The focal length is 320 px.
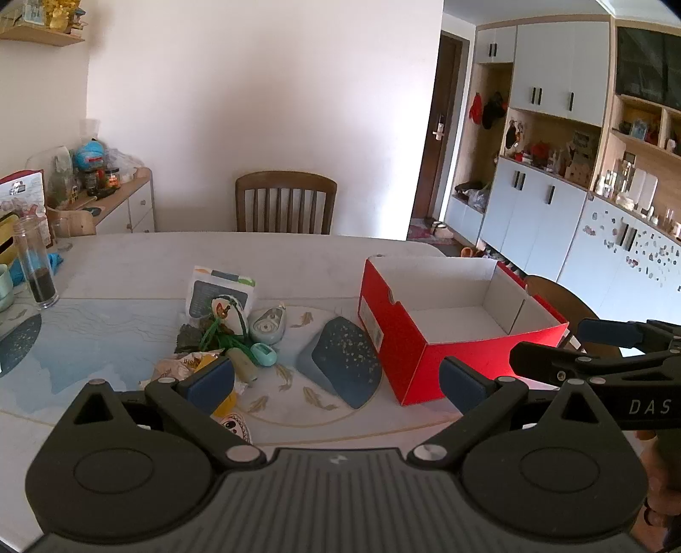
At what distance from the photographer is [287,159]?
4.431 ft

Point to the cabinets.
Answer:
(546, 206)

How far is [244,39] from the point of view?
101.8 centimetres

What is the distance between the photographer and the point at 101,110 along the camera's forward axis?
3.213 ft

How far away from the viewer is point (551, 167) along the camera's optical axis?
2096 millimetres

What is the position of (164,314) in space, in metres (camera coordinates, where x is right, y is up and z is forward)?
(-0.293, -0.054, 0.480)

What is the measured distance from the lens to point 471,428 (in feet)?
0.21

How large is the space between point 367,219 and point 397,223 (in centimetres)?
17.3

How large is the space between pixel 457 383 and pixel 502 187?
110.63 inches

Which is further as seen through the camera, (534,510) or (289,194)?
(289,194)

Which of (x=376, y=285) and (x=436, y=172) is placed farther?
(x=436, y=172)

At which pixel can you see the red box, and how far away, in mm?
(426, 366), 348 mm

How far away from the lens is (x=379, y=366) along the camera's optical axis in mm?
448

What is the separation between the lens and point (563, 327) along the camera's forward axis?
0.40 meters

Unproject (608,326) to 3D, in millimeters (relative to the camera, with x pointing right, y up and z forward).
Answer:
(201, -32, 172)

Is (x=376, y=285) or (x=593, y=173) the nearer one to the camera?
(x=376, y=285)

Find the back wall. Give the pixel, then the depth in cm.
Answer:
(264,106), 120.6 cm

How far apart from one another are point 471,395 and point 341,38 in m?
1.51

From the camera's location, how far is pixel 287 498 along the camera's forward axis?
0.05 meters

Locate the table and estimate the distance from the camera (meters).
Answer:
(256, 255), 0.698 meters

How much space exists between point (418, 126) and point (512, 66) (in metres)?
1.85
